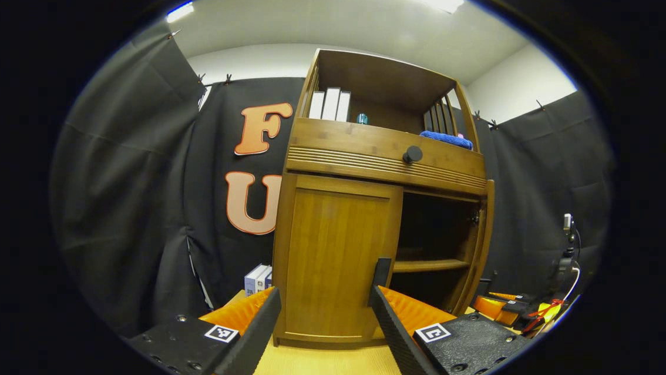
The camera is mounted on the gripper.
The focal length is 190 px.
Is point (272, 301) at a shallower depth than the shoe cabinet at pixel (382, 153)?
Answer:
Yes
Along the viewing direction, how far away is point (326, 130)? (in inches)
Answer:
17.1 in
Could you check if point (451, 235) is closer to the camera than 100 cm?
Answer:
Yes
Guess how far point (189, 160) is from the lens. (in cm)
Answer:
73.0 cm
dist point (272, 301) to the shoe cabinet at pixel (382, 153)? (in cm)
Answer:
40.3 cm
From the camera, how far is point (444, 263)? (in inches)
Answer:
17.6 in
